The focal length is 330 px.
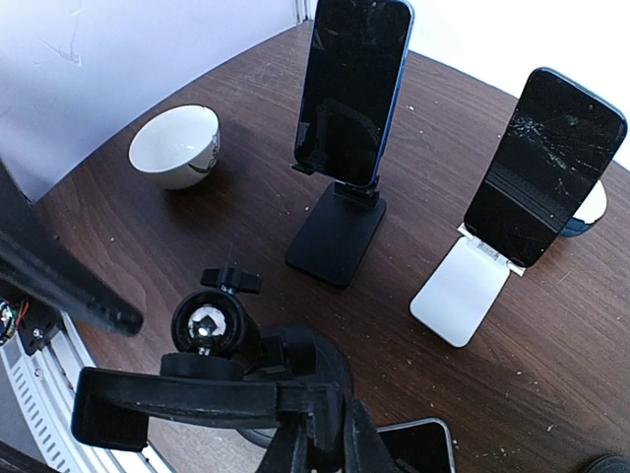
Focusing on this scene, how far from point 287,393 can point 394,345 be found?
22.8 centimetres

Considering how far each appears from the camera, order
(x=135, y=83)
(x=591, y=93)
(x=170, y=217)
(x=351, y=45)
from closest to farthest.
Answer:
(x=591, y=93) < (x=351, y=45) < (x=170, y=217) < (x=135, y=83)

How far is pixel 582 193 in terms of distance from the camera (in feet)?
0.56

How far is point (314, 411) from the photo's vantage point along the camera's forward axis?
0.248ft

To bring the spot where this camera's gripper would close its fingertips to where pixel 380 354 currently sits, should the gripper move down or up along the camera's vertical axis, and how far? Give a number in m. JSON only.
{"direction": "down", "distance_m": 0.052}

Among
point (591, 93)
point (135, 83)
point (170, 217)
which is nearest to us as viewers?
point (591, 93)

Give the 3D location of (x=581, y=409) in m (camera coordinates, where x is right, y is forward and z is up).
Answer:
(0.261, 0.229, -0.174)

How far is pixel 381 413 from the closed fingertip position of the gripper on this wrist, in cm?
19.6

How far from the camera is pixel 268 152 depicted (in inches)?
16.66

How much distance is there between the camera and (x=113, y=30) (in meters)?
0.41

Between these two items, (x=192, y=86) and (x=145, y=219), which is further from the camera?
(x=192, y=86)

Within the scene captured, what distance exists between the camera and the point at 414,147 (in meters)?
0.42

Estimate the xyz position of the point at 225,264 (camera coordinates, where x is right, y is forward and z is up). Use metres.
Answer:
(-0.098, 0.338, -0.031)

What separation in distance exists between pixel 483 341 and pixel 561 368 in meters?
0.10

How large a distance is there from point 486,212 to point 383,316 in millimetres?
134

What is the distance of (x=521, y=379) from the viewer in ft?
0.84

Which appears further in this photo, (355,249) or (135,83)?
(135,83)

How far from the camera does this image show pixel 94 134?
49.4 centimetres

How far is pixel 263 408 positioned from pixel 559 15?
615 mm

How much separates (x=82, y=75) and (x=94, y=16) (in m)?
0.10

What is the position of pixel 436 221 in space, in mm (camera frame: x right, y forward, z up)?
(129, 354, 14)

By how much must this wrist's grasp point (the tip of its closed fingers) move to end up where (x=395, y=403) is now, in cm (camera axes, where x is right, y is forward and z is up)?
(6.3, 16.6, -9.1)

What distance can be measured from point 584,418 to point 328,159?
1.166 ft

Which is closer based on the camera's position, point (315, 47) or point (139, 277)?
point (315, 47)

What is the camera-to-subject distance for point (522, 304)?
296 millimetres

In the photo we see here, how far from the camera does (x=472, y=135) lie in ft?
1.41

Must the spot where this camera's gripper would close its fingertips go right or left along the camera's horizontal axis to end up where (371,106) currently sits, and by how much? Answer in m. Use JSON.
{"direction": "right", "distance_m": 0.035}
